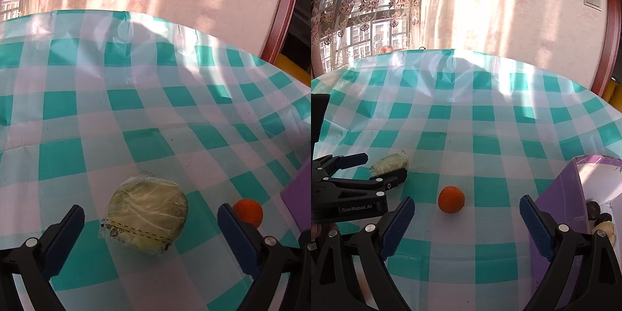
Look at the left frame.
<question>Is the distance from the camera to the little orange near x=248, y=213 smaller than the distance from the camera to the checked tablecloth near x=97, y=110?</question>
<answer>yep</answer>
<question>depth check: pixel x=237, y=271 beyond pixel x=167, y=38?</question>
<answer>nope</answer>
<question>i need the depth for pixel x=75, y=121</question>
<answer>22.6 cm</answer>
